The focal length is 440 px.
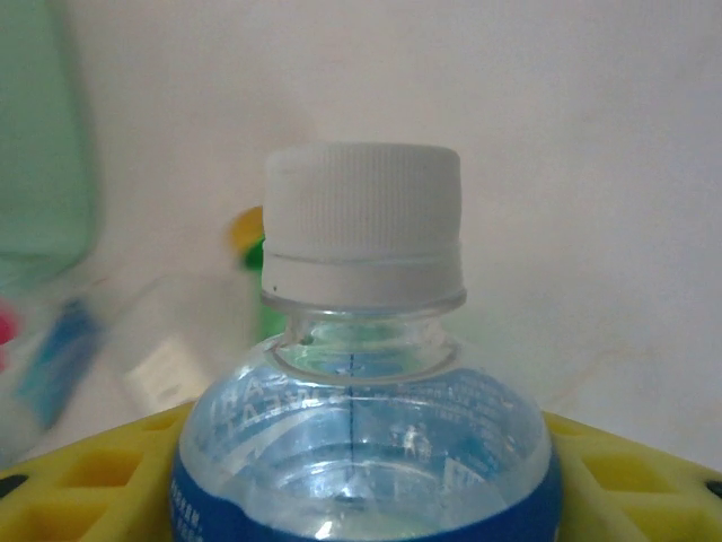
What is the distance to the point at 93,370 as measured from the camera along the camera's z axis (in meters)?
0.292

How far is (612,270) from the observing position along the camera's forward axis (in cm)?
19.3

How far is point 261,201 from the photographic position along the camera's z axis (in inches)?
9.98

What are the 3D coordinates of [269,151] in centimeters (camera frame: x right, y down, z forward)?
(-5.1, -6.8, 25.3)

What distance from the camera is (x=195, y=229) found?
26.8 cm

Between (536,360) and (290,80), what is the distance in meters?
0.197

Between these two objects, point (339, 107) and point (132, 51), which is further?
point (132, 51)

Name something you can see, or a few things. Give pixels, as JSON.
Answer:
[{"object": "clear bottle", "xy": [363, 339]}]

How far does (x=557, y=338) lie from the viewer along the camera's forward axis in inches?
7.84

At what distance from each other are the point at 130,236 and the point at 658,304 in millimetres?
295

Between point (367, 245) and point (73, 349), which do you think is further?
point (73, 349)

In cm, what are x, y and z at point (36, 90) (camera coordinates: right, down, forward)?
(-19.8, -11.1, 27.0)

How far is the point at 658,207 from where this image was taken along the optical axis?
0.616 feet

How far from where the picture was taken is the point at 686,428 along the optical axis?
18.1cm

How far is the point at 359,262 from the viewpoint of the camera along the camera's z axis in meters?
0.063

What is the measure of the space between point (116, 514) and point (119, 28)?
335 mm

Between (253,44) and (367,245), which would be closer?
(367,245)

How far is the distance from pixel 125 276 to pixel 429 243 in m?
0.272
